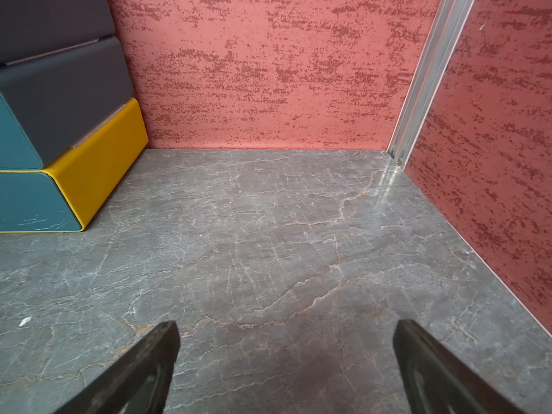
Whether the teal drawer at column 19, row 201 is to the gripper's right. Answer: No
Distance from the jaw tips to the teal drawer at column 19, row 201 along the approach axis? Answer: Approx. 137 mm.
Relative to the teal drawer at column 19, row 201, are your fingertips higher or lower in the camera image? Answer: Lower.
